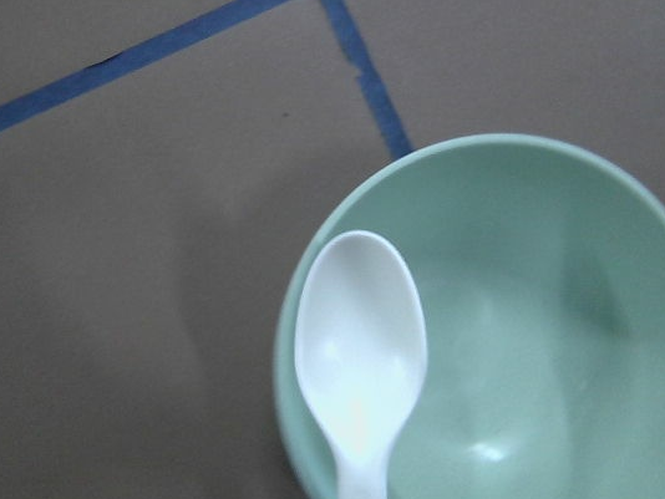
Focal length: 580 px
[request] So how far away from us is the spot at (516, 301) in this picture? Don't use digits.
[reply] Twenty-two centimetres.
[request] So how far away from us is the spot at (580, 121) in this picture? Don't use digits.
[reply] Twenty-four centimetres.
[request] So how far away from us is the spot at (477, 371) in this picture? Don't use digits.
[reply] Twenty-two centimetres.
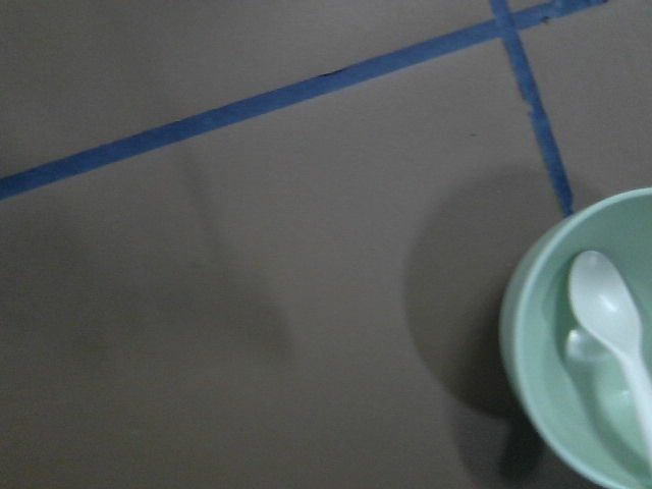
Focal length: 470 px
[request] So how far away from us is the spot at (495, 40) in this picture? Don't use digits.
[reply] Twenty-seven centimetres.
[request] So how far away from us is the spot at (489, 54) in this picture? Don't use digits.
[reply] Twenty-seven centimetres.
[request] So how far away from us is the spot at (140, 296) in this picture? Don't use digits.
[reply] Twenty-five centimetres.
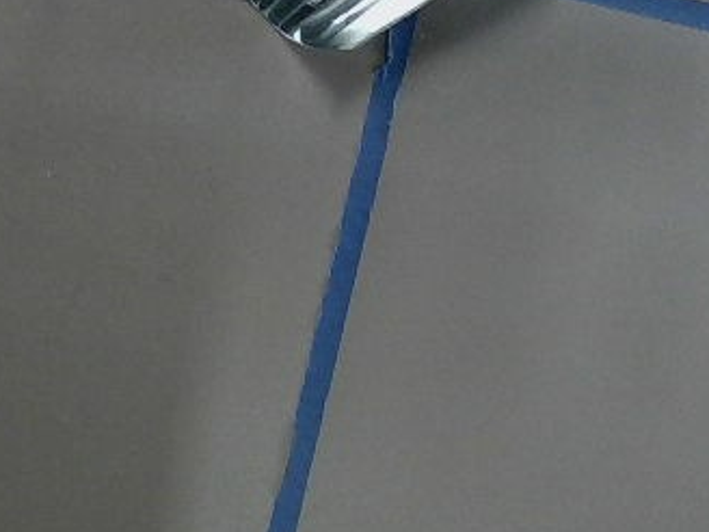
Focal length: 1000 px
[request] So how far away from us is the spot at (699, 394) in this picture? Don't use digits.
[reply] Thirty-seven centimetres.
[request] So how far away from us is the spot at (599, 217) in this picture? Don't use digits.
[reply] Thirty-seven centimetres.
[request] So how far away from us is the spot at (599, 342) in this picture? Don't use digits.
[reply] Thirty-seven centimetres.
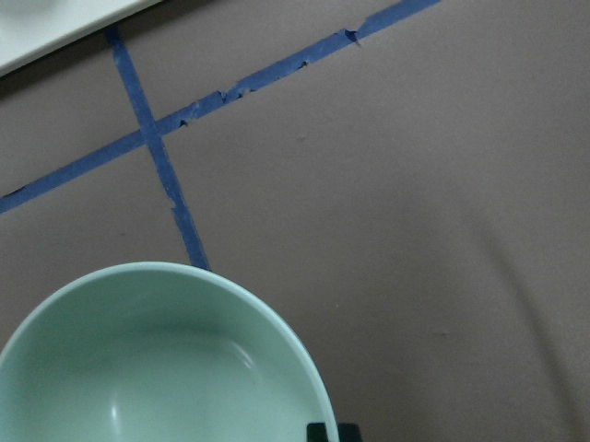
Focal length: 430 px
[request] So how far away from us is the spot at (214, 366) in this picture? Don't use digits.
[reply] Nineteen centimetres.
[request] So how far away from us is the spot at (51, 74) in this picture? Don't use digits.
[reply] Twenty-six centimetres.
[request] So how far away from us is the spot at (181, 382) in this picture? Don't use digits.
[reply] Nineteen centimetres.
